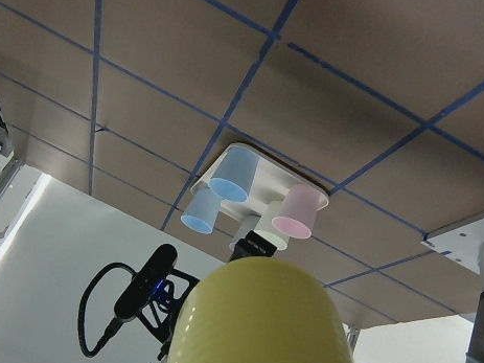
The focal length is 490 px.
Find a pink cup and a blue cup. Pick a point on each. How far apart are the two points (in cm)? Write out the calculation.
Pink cup: pixel (295, 220), depth ≈ 87.2 cm
Blue cup: pixel (232, 180), depth ≈ 84.3 cm
Gap in the image plane ≈ 13.2 cm
Depth gap = 87.2 - 84.3 = 2.9 cm
Total distance = √(gap in the image plane² + depth gap²) = √(13.2² + 2.9²) = 13.5 cm
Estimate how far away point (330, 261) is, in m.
1.20
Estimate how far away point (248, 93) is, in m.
0.75
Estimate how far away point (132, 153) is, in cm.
109.9
